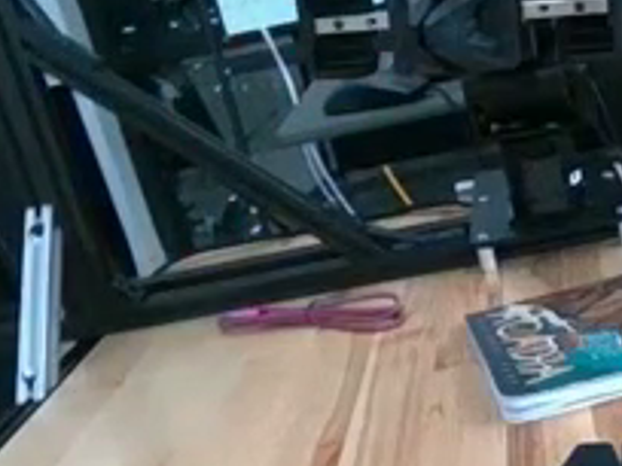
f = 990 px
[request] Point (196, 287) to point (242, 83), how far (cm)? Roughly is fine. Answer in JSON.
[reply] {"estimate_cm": 272}
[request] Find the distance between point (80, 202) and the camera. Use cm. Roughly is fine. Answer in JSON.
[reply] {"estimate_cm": 78}
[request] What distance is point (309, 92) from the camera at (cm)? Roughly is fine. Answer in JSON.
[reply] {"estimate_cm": 122}
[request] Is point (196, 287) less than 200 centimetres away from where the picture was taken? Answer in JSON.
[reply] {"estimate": true}
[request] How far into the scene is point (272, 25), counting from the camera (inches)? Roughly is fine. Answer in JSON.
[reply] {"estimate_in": 126}
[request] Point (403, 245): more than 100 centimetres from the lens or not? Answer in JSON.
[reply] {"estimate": false}
